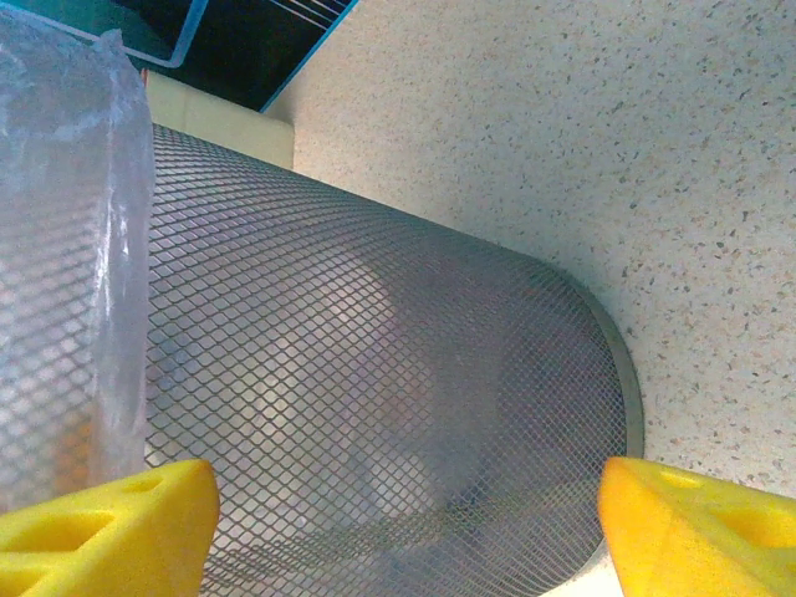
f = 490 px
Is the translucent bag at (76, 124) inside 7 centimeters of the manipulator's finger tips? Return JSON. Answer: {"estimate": false}
